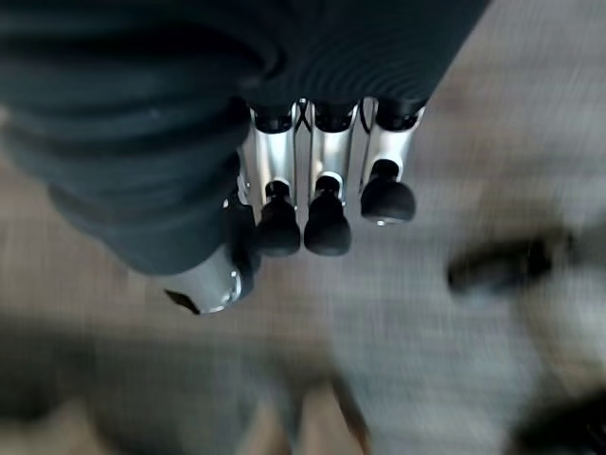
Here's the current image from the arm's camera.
[INFO] closest to lens, the surface at (443, 126) or the surface at (247, 77): surface at (247, 77)
[INFO] estimated 3D distance, the surface at (443, 126) to the surface at (590, 30) (cm): 27.2
[INFO] depth at the surface at (228, 335) (cm): 57.1
[INFO] closest to lens, the surface at (112, 197) or the surface at (590, 30): surface at (112, 197)
